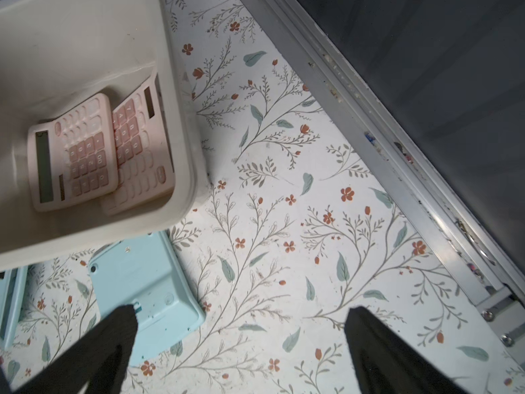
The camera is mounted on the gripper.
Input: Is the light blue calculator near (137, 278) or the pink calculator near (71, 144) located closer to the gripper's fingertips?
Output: The light blue calculator.
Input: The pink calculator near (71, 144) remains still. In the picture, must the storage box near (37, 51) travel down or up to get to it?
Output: Down.
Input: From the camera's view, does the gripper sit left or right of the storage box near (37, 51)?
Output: Right.
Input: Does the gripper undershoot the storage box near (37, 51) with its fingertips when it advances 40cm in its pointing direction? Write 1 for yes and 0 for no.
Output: 0
